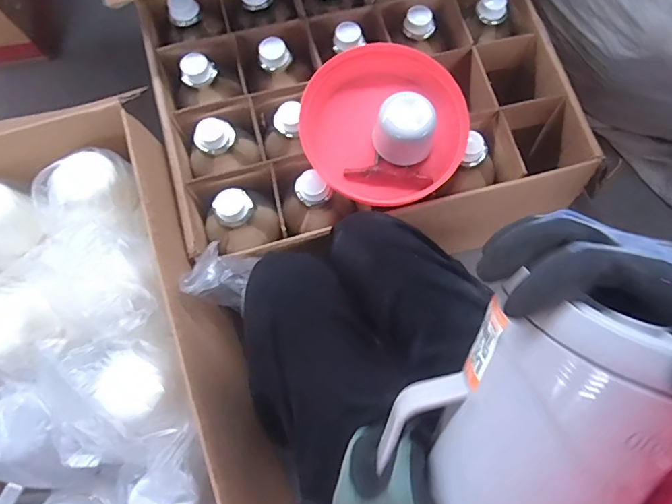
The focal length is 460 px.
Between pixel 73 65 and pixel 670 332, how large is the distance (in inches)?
46.95

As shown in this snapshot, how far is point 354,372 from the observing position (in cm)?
42.8

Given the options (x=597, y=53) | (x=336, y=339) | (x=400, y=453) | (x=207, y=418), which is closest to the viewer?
(x=400, y=453)

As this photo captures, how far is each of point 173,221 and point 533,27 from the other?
639mm

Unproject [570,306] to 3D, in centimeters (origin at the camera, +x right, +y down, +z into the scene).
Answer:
(11.8, 2.7, 22.1)

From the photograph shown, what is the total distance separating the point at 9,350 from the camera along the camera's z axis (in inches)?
22.99

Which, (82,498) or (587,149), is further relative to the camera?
(587,149)

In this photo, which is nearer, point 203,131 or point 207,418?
point 207,418

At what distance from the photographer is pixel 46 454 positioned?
557mm

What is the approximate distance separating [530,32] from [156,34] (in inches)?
24.20

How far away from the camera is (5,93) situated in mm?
1141

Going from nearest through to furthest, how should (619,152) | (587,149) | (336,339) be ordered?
(336,339) → (587,149) → (619,152)

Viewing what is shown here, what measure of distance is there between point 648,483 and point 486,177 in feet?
1.742

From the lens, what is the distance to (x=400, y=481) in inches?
11.42

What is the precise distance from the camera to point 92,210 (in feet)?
2.054

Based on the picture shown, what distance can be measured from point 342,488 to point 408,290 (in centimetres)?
19.2

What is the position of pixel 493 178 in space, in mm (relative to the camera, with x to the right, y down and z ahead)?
(250, -116, 713)

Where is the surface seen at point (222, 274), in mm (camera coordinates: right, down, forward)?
(-135, 28, 584)

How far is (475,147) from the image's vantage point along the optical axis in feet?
2.158

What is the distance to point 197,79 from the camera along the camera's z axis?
74.5 cm

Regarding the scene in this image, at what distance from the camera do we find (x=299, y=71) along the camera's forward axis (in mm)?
788

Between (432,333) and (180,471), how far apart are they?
1.072ft

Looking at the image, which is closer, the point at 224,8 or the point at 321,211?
the point at 321,211
